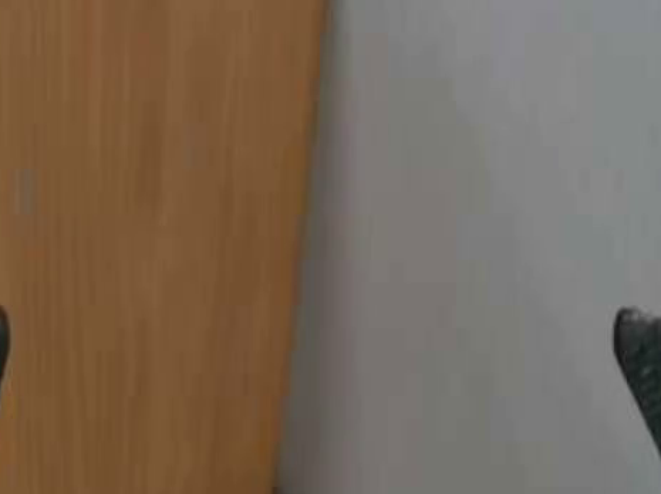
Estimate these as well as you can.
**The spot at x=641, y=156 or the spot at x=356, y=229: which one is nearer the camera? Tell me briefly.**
The spot at x=641, y=156 is closest.

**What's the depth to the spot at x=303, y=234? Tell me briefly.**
Close to 54.3 cm.

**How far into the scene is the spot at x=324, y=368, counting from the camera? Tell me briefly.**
Approximately 56.3 cm.

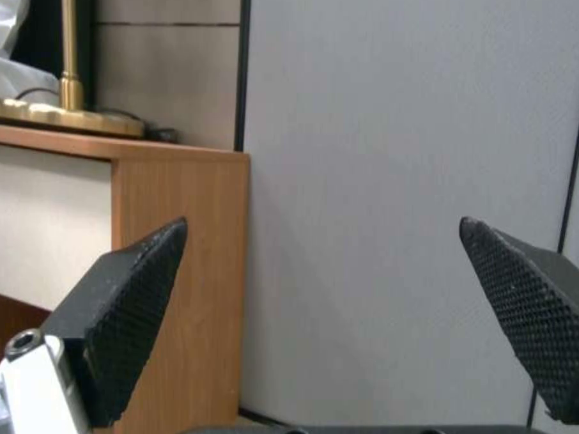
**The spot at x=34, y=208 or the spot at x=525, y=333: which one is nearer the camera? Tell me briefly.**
The spot at x=525, y=333 is closest.

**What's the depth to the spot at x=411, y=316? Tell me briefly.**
Close to 51.6 cm.

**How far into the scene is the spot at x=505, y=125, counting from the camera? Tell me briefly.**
Approximately 43.2 cm.

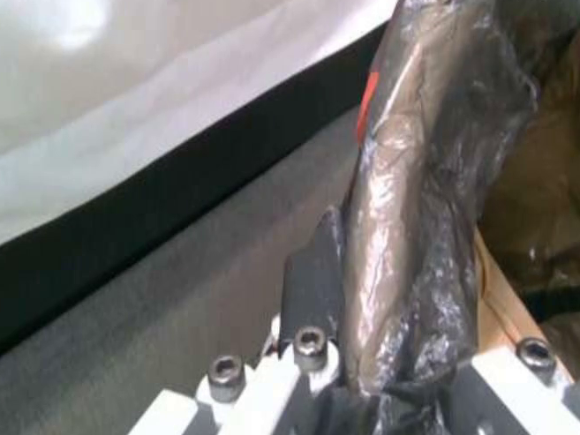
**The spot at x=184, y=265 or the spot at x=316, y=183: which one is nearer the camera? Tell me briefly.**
The spot at x=184, y=265 is closest.

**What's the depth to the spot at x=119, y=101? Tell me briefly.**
Close to 15.4 cm.

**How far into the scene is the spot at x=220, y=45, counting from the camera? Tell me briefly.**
Approximately 17.2 cm.

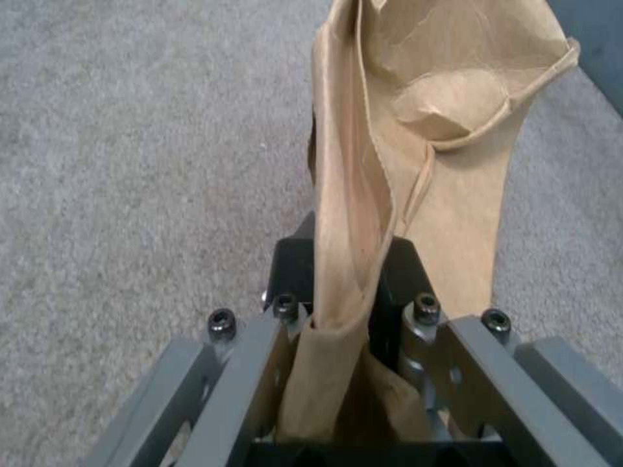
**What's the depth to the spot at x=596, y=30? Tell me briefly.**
Close to 30.1 cm.

